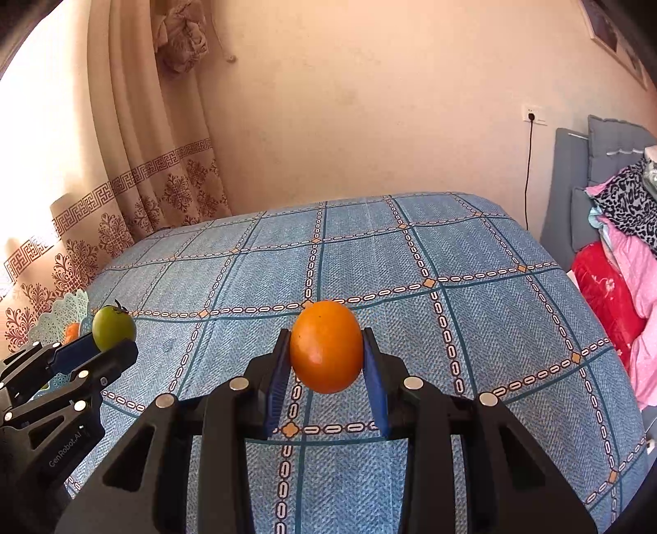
The spot at 194,177 — depth?
Approx. 94.8 cm.
Camera-to-spot at 347,56 range?
Approx. 72.4 cm.
If I'm looking through this camera, how far away is the spot at 301,176?
Approx. 103.5 cm.
The spot at 164,169 is how far from the camera?
Approx. 65.0 cm.
How much farther from the camera is the spot at 251,168 than the spot at 381,265?
Approx. 73.5 cm.
I want to know how far the spot at 460,301 is from the camera.
Approx. 21.9 cm.
